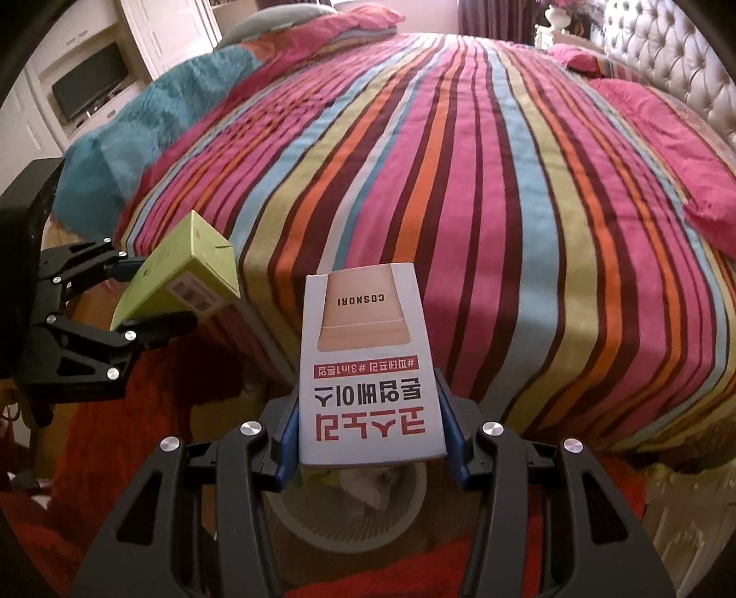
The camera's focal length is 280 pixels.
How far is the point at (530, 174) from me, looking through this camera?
231 millimetres
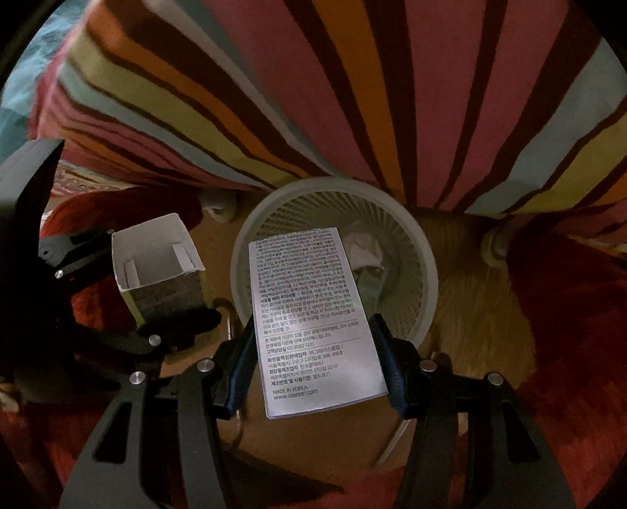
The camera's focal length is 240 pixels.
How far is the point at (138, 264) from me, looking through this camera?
124 millimetres
